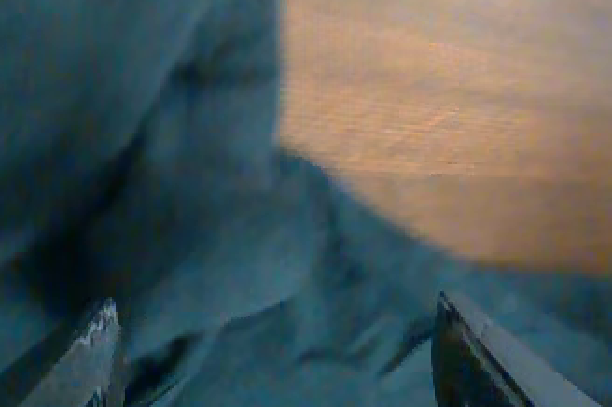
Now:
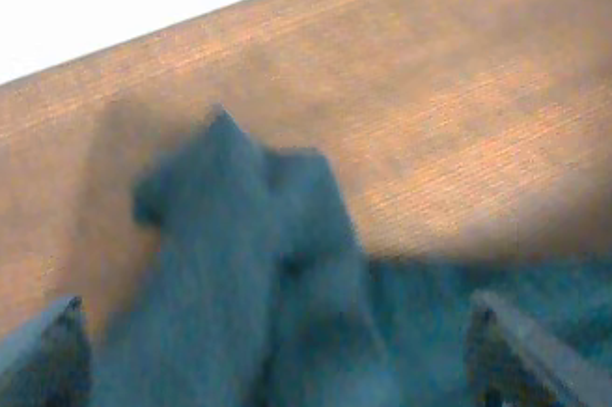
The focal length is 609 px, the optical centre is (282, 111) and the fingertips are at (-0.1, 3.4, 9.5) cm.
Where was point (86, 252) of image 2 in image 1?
out of view
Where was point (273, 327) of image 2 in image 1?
[139, 136]
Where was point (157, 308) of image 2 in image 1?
out of view
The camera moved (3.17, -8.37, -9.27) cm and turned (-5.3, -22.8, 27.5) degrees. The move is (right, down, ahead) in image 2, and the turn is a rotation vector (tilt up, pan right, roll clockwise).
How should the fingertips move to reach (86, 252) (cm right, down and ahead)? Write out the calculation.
Match in image 1: out of view, so can't triangulate
Depth ≈ 26.0 cm
Right of the camera = (x - centre x) · depth / focal length = (86 - 282) · 26.0 / 609 = -8.4 cm
Down from the camera = (y - centre y) · depth / focal length = (252 - 111) · 26.0 / 609 = 6.0 cm
Offset = (right, down, depth) - fingertips = (-8.4, 6.0, 26.0) - (-0.1, 3.4, 9.5) = (-8.3, 2.6, 16.5) cm
Is that point where the fingertips would close? no
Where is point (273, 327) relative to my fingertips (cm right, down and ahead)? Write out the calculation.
Match in image 1: (139, 136)
Lens distortion: small
With the camera's turn undone = (139, 136) rotated by (5.3, 22.8, -27.5) degrees = (390, 86)
Parallax in y = 86 - 327 = -241 px
Pixels from centre = 86 - 111 = -25 px
Depth = (focal length · move down - pixels from centre · move ahead) / parallax = (609 · (-8.37) - (-25) · (-9.27)) / (-241) = (-5097.33 - 231.75) / (-241) = -5329.08 / (-241) = 22.1 cm
Right of the camera = (x - centre x) · depth / focal length = (273 - 282) · 22.1 / 609 = -0.3 cm
Down from the camera = (y - centre y) · depth / focal length = (327 - 111) · 22.1 / 609 = 7.8 cm
Offset = (right, down, depth) - fingertips = (-0.3, 7.8, 22.1) - (-0.1, 3.4, 9.5) = (-0.2, 4.4, 12.6) cm
Is that point where the fingertips would close? no
